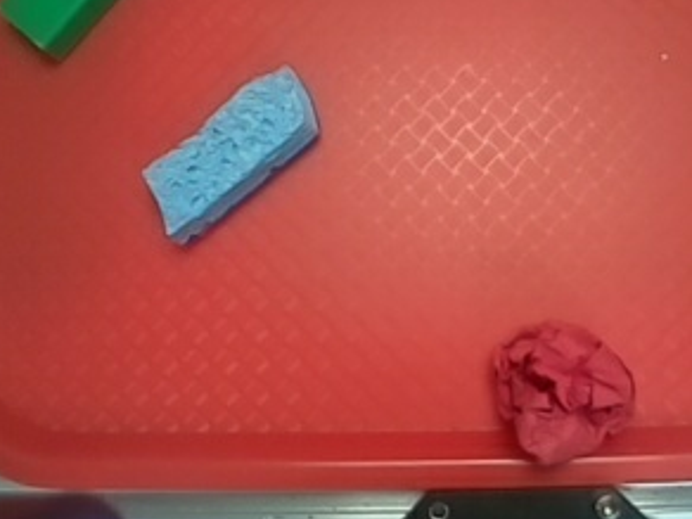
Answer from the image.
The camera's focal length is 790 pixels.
depth to pixel [283, 86] - 290 mm.
pixel [669, 290] z distance from camera - 281 mm.
pixel [626, 124] camera depth - 288 mm.
distance from camera to pixel [560, 444] - 254 mm.
line length pixel [669, 290] to pixel [13, 79] - 267 mm.
camera-to-pixel [13, 79] distance - 320 mm.
